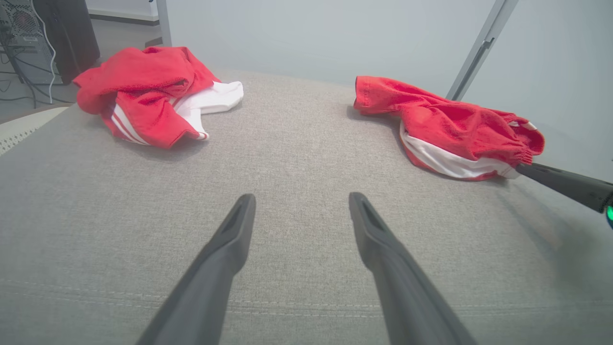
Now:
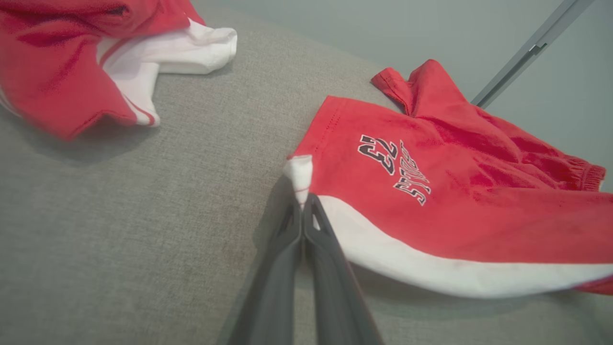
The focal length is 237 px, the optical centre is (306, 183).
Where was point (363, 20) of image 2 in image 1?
[334, 56]
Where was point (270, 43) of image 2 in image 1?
[263, 86]
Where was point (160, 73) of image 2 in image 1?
[201, 114]
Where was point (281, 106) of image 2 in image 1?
[276, 121]
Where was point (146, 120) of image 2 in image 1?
[203, 136]
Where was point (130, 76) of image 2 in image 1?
[187, 117]
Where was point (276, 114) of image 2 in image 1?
[273, 125]
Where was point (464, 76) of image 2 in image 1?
[431, 80]
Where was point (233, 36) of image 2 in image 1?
[240, 86]
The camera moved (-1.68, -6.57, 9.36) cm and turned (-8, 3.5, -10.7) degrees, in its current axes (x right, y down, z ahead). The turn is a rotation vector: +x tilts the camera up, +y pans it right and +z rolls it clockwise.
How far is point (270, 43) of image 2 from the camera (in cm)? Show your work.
Same point in image 1: (263, 86)
Lens distortion: small
Corrected for the turn = (263, 86) rotated by (8, -3.5, 10.7) degrees = (268, 35)
Shift in y = 35 - 43 = -8 px, too small to triangulate
Depth by eye: about 26.9 cm
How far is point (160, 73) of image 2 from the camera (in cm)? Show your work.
Same point in image 1: (201, 114)
Lens distortion: small
Corrected for the turn = (201, 114) rotated by (8, -3.5, 10.7) degrees = (196, 52)
Shift in x = 196 - 160 = 36 px
Pixels from centre = 196 - 306 = -110 px
Depth = (focal length * move right - pixels from centre * move ahead) / shift = (237 * (-1.68) - (-110) * 9.36) / 36 = (-398.16 - (-1029.6)) / 36 = 631.44 / 36 = 17.5 cm
